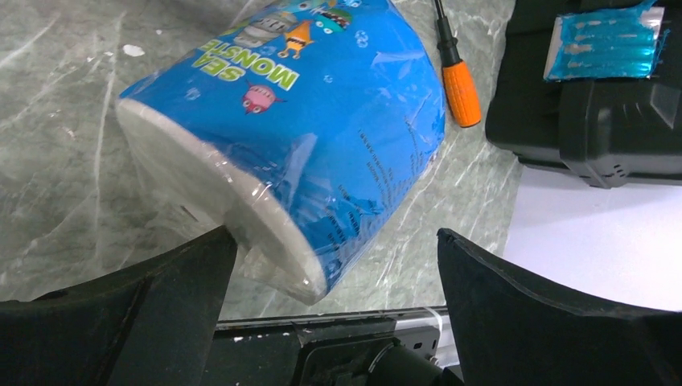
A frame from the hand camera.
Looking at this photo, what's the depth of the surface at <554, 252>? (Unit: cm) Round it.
Seen from the camera, the surface at <554, 252> lies at a depth of 50 centimeters.
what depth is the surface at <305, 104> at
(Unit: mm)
The estimated depth of the surface at <305, 104> from the camera is 112 millimeters.
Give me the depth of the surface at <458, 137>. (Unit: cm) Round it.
The surface at <458, 137> has a depth from the camera of 38 centimeters.
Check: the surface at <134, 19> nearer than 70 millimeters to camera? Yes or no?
no
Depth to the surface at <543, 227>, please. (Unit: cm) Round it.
The surface at <543, 227> has a depth from the camera of 52 centimeters.
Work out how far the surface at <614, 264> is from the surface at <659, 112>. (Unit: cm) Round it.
The 3D distance between the surface at <614, 264> and the surface at <659, 112> comes to 24 centimeters.
